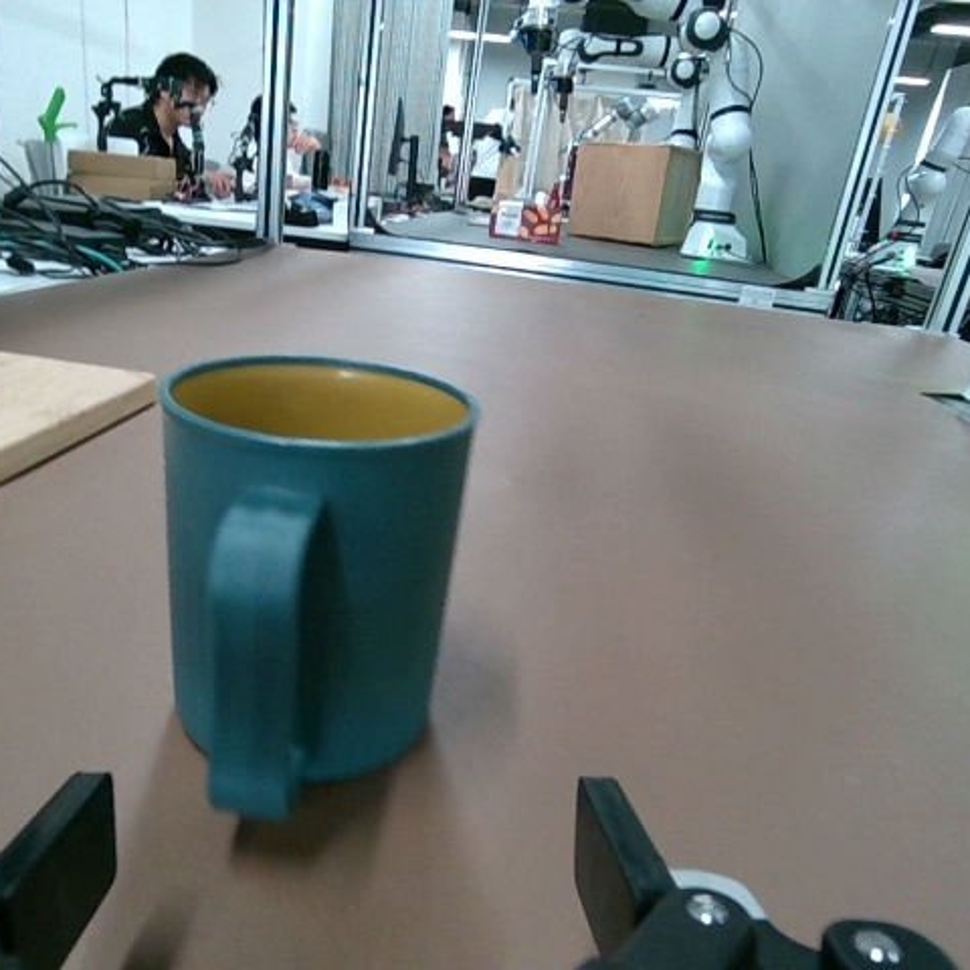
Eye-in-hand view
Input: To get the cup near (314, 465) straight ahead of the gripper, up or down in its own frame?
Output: up
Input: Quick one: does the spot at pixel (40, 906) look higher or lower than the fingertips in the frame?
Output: lower
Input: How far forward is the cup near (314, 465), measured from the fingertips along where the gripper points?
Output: approximately 0.007 m
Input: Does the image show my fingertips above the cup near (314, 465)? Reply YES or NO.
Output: NO
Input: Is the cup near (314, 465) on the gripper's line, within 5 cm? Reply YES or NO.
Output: NO
